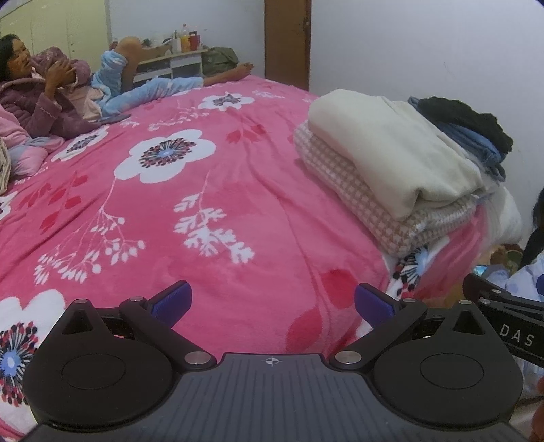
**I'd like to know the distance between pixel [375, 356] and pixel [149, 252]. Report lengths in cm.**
30.1cm

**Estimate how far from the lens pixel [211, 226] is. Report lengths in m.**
0.332m

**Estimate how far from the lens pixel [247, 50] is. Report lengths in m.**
2.101m

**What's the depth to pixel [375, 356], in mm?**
61mm

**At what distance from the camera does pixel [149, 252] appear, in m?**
0.299m

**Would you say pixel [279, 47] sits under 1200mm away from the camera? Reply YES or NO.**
NO

